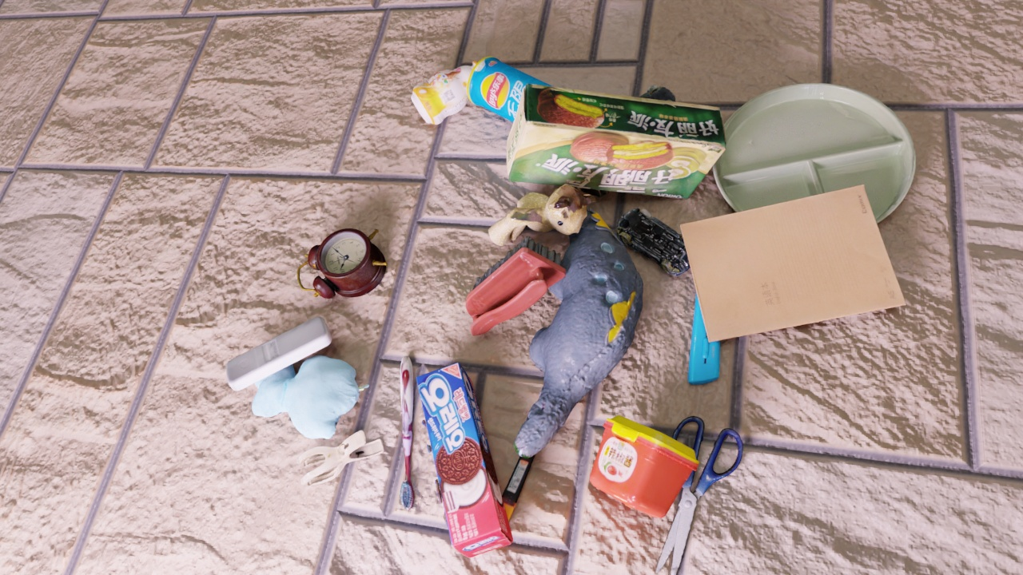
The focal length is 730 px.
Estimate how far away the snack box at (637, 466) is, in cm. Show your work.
Edge pixels: (603, 424), (696, 470)
True span parallel to the image plane ≈ 10.6 cm
Span in the image = √((696 - 603)² + (470 - 424)²) = 104 px
Depth = focal length × true span / span in the image = 730 × 10.6 / 104 = 74.4 cm
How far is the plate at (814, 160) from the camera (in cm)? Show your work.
Edge pixels: (719, 157), (915, 171)
True span parallel to the image plane ≈ 24.1 cm
Span in the image = √((915 - 719)² + (171 - 157)²) = 196 px
Depth = focal length × true span / span in the image = 730 × 24.1 / 196 = 89.8 cm
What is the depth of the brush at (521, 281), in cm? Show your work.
Edge pixels: (470, 330), (559, 256)
True span parallel to the image plane ≈ 13.7 cm
Span in the image = √((559 - 470)² + (330 - 256)²) = 116 px
Depth = focal length × true span / span in the image = 730 × 13.7 / 116 = 86.2 cm
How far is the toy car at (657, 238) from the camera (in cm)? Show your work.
Edge pixels: (618, 221), (689, 268)
True span parallel to the image plane ≈ 10.4 cm
Span in the image = √((689 - 618)² + (268 - 221)²) = 85 px
Depth = focal length × true span / span in the image = 730 × 10.4 / 85 = 89.3 cm
